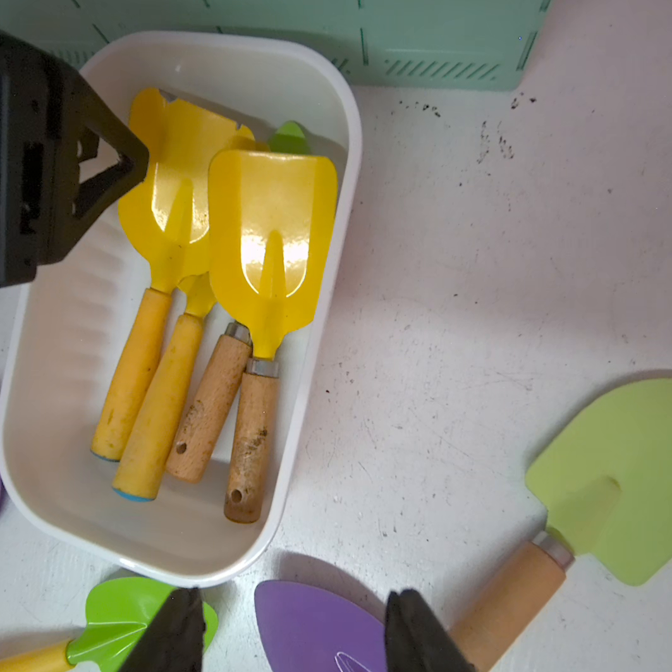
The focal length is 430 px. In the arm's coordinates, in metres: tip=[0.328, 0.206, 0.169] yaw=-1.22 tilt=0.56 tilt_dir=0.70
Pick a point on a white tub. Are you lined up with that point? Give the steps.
White tub: at (257, 80)
Going straight down, the gripper lands at: (361, 484)
Gap right in the image: about -0.052 m
Gap up in the image: about 0.207 m
Image right, in the arm's axes = (cos(yaw), sin(yaw)) = (cos(-1.22), sin(-1.22)) = (0.344, -0.939)
Image up, in the arm's axes = (-sin(yaw), cos(yaw)) = (0.939, 0.344)
Move = gap right * image right + gap up * image up = -0.052 * (0.344, -0.939) + 0.207 * (0.939, 0.344) = (0.176, 0.120) m
Goal = tip + move = (0.328, 0.206) + (0.176, 0.120) = (0.504, 0.326) m
Length of the move = sqrt(0.176^2 + 0.120^2) = 0.213 m
Lined up (within 0.02 m)? 0.213 >= 0.02, so no
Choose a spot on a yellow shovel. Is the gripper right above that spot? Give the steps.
Yellow shovel: at (165, 207)
Going straight down, the gripper lands at: (361, 484)
Gap right in the image: about -0.115 m
Gap up in the image: about 0.153 m
Image right, in the arm's axes = (cos(yaw), sin(yaw)) = (cos(-1.22), sin(-1.22)) = (0.344, -0.939)
Image up, in the arm's axes = (-sin(yaw), cos(yaw)) = (0.939, 0.344)
Move = gap right * image right + gap up * image up = -0.115 * (0.344, -0.939) + 0.153 * (0.939, 0.344) = (0.104, 0.161) m
Goal = tip + move = (0.328, 0.206) + (0.104, 0.161) = (0.432, 0.367) m
Length of the move = sqrt(0.104^2 + 0.161^2) = 0.192 m
Lined up (within 0.02 m)? 0.192 >= 0.02, so no
